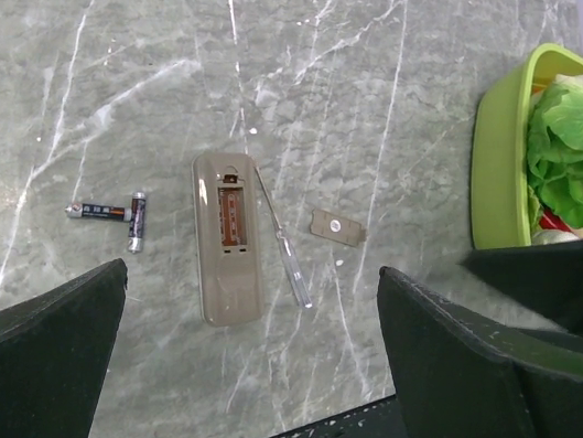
<question>Pick the farther one: the spot at pixel (451, 84) or the spot at pixel (166, 187).</question>
<answer>The spot at pixel (451, 84)</answer>
<question>The spot at pixel (74, 199) — depth?</question>
<answer>29.1 cm</answer>
<question>Tell me the distance from the viewpoint to the spot at pixel (187, 436).</question>
<answer>31.5 cm</answer>
<question>Depth reading at the spot at pixel (398, 160)?</question>
<answer>45.5 cm</answer>
<question>Which has the lower depth value, the spot at pixel (362, 141) or the spot at pixel (496, 64)?</question>
<answer>The spot at pixel (362, 141)</answer>
<question>Tell me the distance between the spot at pixel (496, 64) and the spot at pixel (166, 187).</question>
<answer>46.4 cm</answer>
